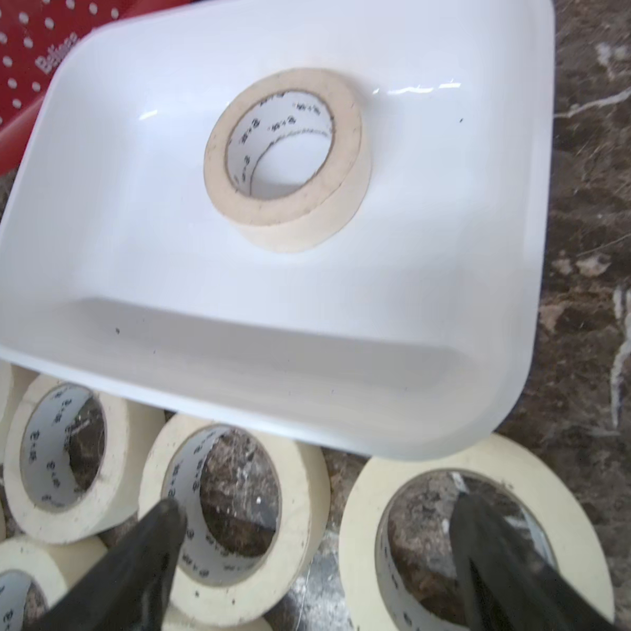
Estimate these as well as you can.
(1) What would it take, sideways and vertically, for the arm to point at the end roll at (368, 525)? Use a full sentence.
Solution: The sideways and vertical offset from the gripper's axis to the end roll at (368, 525) is 23 mm to the right and 80 mm down.
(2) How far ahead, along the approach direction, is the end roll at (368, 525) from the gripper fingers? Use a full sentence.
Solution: The forward offset of the end roll at (368, 525) from the gripper's fingertips along the gripper's axis is 52 mm.
